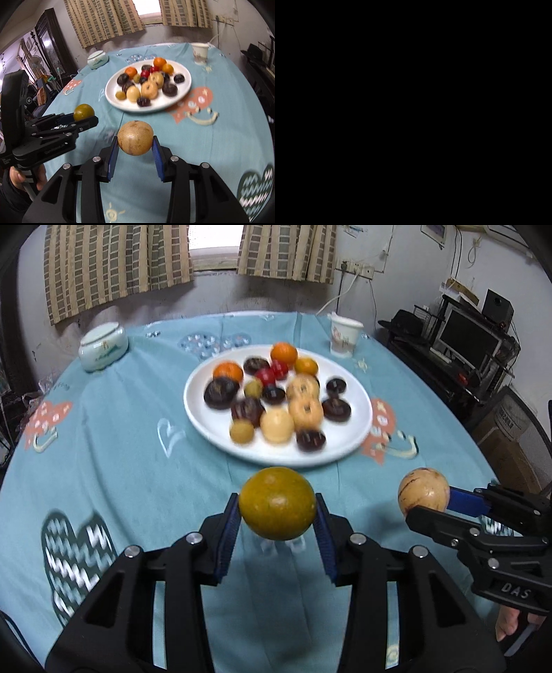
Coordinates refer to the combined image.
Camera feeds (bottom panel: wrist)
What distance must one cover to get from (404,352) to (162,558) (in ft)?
4.239

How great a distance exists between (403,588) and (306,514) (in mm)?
57

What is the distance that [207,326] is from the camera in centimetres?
46.4

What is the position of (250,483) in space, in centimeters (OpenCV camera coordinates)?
(-1.3, 1.7, 10.5)

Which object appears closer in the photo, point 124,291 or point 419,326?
point 124,291

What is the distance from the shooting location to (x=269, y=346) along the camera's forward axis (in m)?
0.352

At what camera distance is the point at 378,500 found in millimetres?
212

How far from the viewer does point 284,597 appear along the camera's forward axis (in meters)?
0.148

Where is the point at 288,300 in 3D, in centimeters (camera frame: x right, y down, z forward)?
(6.9, -78.5, 93.7)

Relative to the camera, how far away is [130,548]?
6.4 centimetres

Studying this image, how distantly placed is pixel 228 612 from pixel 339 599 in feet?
0.314

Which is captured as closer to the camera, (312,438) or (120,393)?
(312,438)

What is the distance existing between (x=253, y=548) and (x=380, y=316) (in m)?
1.453

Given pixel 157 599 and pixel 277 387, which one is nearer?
pixel 157 599

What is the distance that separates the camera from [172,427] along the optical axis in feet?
0.815

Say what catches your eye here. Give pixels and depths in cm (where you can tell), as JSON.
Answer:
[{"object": "monitor", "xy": [470, 341]}, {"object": "round yellow-green fruit", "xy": [277, 503], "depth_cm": 9.4}, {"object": "paper cup", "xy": [344, 333], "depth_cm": 38.1}, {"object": "white oval plate", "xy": [351, 438], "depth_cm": 24.4}, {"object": "lidded ceramic bowl", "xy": [104, 345], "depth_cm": 30.9}]

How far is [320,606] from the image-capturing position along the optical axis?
0.472 ft

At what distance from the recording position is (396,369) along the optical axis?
1.319 feet
